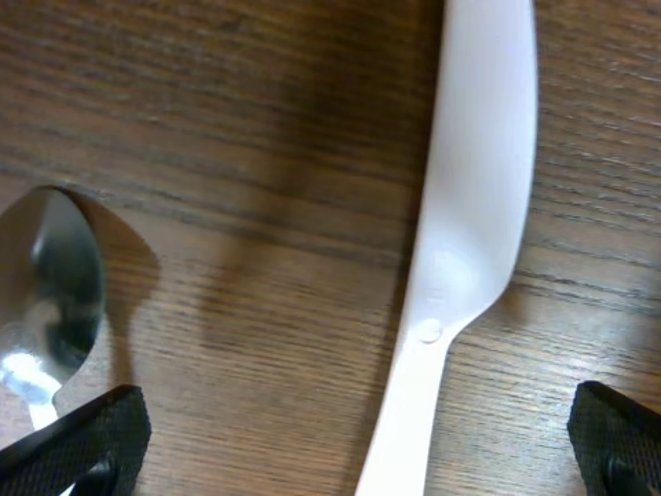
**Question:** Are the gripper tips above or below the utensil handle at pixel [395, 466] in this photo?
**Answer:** The gripper tips appear above the utensil handle at pixel [395, 466] in the photo.

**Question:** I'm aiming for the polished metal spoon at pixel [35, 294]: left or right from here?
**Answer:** Hmm, left.

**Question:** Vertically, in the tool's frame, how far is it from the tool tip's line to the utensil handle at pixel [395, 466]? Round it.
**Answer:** Looks like 0.03 m down.

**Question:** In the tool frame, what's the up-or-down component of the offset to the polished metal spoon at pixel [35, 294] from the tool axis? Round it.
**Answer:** Around 0.02 m up, I think.

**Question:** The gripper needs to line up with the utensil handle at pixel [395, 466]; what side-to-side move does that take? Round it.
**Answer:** Estimate: 0.01 m to the right.

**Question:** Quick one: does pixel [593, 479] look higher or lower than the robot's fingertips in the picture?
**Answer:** In the picture, pixel [593, 479] appears lower than the robot's fingertips.

